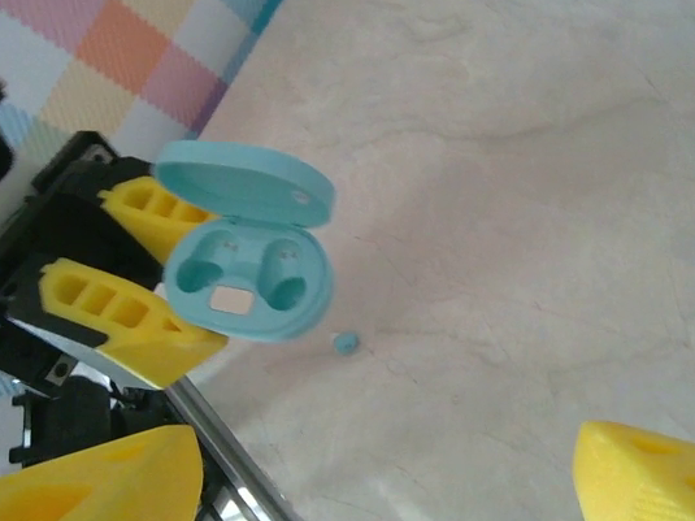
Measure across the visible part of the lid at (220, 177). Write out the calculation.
Physical size ≈ 5.7 cm
Opposite edges: (154, 167), (334, 196)
Size in the image = √((334 − 154)² + (196 − 167)²) = 182 px
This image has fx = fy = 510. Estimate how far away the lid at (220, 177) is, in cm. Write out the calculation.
Depth = focal length × physical size ÷ size in the image = 510 × 5.7 ÷ 182 = 16.0 cm
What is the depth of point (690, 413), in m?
0.309
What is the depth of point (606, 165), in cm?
38.6
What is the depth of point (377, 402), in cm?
42.6
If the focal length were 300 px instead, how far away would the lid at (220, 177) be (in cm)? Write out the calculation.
Depth = focal length × physical size ÷ size in the image = 300 × 5.7 ÷ 182 = 9.4 cm
